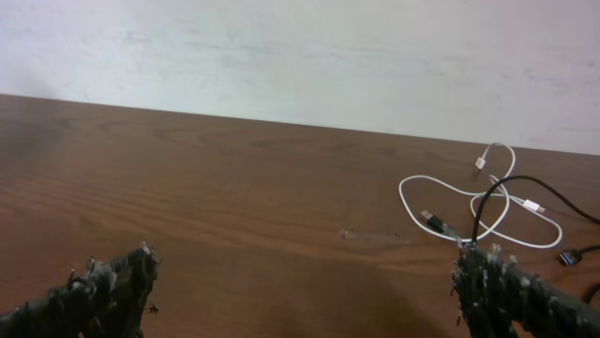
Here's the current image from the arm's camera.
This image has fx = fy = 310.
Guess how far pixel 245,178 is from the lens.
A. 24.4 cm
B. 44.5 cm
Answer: B. 44.5 cm
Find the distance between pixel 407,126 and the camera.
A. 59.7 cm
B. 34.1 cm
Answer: A. 59.7 cm
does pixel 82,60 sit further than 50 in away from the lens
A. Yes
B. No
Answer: B. No
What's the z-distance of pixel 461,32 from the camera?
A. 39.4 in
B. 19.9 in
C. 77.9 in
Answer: B. 19.9 in
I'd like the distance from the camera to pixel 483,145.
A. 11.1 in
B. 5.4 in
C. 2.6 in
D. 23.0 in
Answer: D. 23.0 in
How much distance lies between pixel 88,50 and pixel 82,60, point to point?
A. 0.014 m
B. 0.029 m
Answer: B. 0.029 m
